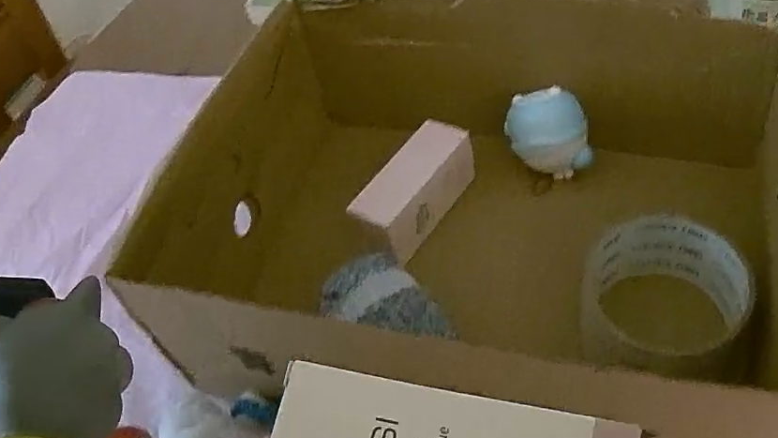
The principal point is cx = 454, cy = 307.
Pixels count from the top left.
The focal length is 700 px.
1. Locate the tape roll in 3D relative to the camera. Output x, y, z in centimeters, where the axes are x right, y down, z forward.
(12.0, -0.8, 35.6)
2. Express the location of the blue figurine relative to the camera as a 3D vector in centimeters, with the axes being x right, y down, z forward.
(5.8, -9.3, 37.6)
